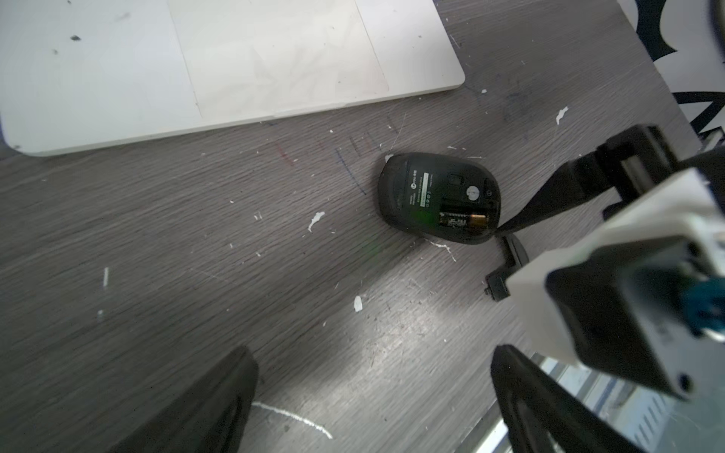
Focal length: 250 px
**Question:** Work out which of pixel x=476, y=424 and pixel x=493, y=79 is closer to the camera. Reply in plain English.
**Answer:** Pixel x=476, y=424 is closer.

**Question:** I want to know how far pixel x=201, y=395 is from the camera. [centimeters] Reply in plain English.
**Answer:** Looks like 6.9 centimeters.

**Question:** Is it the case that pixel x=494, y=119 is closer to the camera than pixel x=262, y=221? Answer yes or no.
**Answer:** No

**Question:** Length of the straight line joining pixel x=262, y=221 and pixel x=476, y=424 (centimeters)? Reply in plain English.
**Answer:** Around 19.9 centimeters, point to point.

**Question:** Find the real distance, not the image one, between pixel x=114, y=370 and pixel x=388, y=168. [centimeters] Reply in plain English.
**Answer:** My estimate is 18.1 centimeters.

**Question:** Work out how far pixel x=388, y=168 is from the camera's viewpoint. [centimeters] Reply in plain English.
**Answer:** The depth is 17.7 centimeters.

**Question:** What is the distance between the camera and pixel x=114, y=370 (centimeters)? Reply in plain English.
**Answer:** Approximately 12.4 centimeters.

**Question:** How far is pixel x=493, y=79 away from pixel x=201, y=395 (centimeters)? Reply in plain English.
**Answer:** That's roughly 31.9 centimeters.

